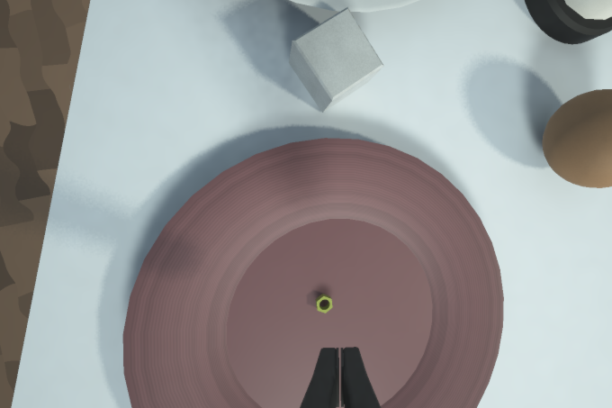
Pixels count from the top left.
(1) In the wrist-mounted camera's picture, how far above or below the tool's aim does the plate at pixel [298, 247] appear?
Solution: 4.0 cm up.
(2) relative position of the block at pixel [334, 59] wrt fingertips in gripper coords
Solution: 0.3 cm to the left / 14.6 cm up / 3.6 cm forward.
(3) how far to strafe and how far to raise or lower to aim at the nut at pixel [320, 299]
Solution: 1.2 cm to the left / 0.7 cm up.
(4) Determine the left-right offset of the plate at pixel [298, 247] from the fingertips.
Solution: 2.6 cm to the left.
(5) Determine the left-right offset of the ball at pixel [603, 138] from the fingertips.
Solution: 15.9 cm to the right.
